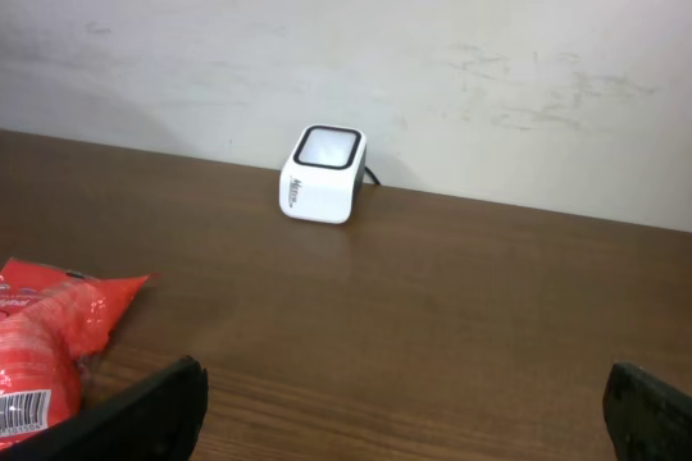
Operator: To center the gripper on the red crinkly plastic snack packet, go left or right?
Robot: To center on the red crinkly plastic snack packet, the arm must translate left.
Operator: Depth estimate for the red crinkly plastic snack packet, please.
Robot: The depth of the red crinkly plastic snack packet is 28.2 centimetres.
